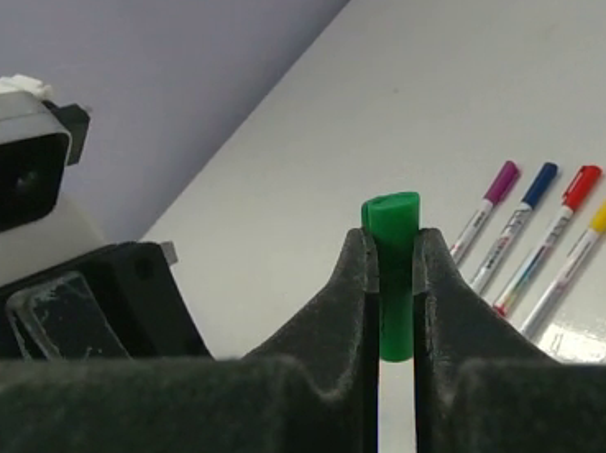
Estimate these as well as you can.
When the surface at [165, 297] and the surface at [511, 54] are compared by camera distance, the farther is the surface at [511, 54].
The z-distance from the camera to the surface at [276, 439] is 3.8 centimeters.
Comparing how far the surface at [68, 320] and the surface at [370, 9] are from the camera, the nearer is the surface at [68, 320].
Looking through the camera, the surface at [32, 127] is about 20.7 centimeters away.
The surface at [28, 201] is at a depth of 22.2 centimeters.
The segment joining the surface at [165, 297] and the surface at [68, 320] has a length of 3.2 centimeters.
